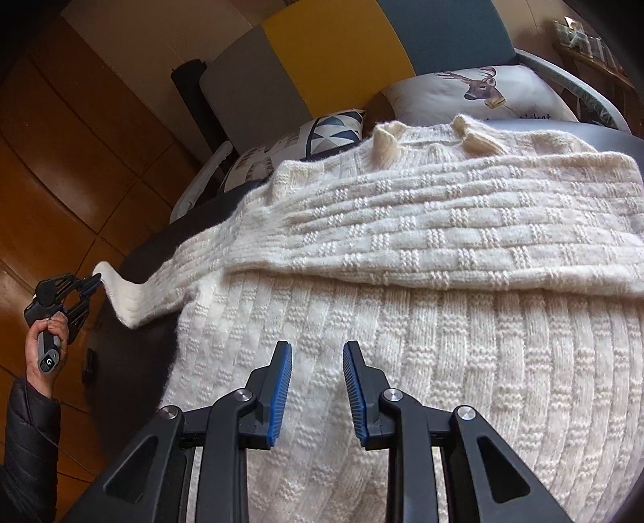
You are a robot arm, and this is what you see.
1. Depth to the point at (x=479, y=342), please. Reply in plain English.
The point at (x=479, y=342) sits about 108 millimetres away.
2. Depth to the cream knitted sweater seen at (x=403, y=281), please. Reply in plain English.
The cream knitted sweater seen at (x=403, y=281) sits about 145 millimetres away.
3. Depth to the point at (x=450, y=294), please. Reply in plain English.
The point at (x=450, y=294) sits about 131 millimetres away.
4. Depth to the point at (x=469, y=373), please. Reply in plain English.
The point at (x=469, y=373) sits about 102 millimetres away.
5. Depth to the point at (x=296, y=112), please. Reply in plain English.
The point at (x=296, y=112) sits about 714 millimetres away.
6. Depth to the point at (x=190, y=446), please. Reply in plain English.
The point at (x=190, y=446) sits about 64 millimetres away.
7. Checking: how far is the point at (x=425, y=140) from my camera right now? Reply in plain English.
About 217 millimetres.
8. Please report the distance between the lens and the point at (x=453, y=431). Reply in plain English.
Somewhere near 60 millimetres.
